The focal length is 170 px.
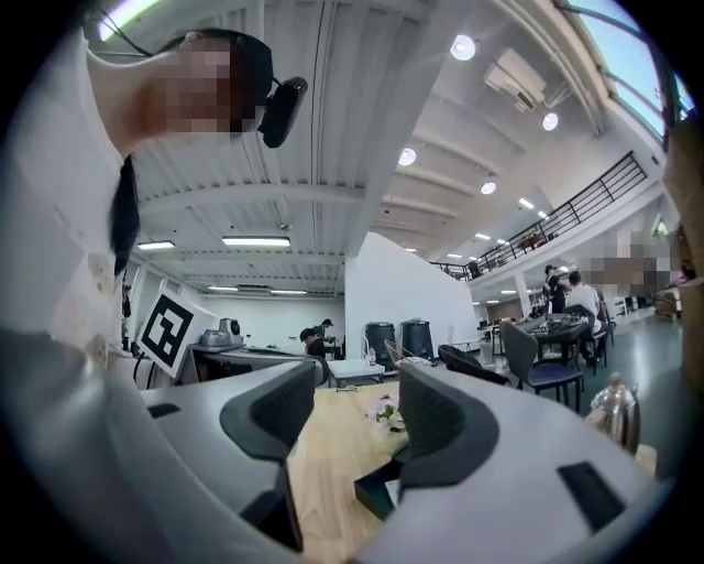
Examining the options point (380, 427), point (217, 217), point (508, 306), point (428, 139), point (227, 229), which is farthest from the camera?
point (508, 306)

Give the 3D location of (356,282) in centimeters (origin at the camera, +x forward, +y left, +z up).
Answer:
(340.8, -4.1, -0.2)

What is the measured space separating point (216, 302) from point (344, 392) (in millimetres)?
6586

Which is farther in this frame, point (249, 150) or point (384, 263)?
point (384, 263)

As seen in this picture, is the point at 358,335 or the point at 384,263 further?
the point at 384,263

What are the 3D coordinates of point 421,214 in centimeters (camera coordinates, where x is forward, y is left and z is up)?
(658.7, -287.8, 293.8)

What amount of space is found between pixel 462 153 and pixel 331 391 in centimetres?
650.4

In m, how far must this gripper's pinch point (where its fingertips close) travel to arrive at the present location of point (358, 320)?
3.108

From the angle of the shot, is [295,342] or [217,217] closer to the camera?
[217,217]

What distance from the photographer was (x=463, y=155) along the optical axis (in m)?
3.895

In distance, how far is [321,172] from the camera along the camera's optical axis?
165.3cm

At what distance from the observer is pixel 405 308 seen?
3.632 metres

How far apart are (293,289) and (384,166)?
15.545 ft

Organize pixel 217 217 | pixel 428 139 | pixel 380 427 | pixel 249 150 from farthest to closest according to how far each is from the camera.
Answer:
pixel 428 139, pixel 217 217, pixel 249 150, pixel 380 427

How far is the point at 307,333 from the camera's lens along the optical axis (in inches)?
93.51

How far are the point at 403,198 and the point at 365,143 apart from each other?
209.06 inches

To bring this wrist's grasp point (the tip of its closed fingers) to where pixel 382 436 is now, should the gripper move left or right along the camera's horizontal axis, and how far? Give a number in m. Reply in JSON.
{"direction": "right", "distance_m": 0.100}

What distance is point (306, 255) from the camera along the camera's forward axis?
350.7 cm

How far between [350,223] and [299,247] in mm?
1259

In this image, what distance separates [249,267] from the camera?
394.0 cm

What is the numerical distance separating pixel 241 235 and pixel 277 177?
5.131 feet

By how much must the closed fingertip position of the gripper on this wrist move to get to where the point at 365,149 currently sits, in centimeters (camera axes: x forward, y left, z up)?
(130.0, -11.5, 138.9)

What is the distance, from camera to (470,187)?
5144mm

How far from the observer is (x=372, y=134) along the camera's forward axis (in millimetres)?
1258

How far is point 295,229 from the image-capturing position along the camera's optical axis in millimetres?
2650

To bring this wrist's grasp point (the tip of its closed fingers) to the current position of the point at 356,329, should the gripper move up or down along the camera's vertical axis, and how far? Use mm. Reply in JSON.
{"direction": "down", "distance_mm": 826}

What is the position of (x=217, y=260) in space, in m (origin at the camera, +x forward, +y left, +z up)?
(3.167, 3.163, 0.505)
